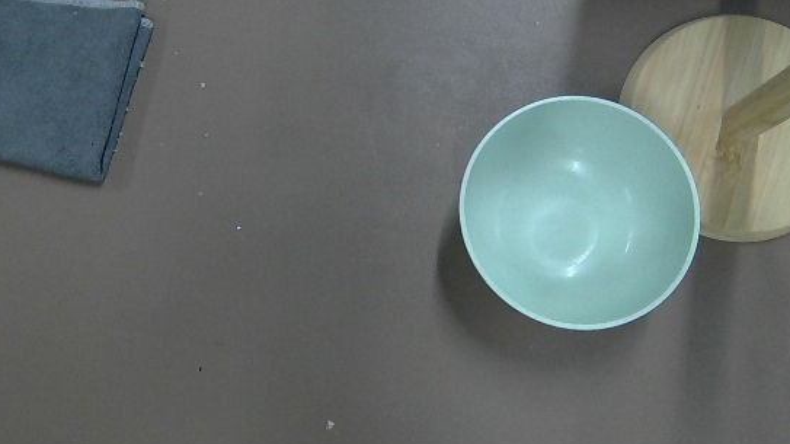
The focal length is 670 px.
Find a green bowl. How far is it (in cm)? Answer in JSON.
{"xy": [579, 216], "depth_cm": 42.0}
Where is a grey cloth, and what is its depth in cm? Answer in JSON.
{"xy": [34, 92], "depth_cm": 44.8}
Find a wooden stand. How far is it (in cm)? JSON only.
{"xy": [741, 92], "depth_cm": 43.1}
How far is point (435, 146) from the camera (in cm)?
44.3
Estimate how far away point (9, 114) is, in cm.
44.5
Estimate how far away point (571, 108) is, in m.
0.392
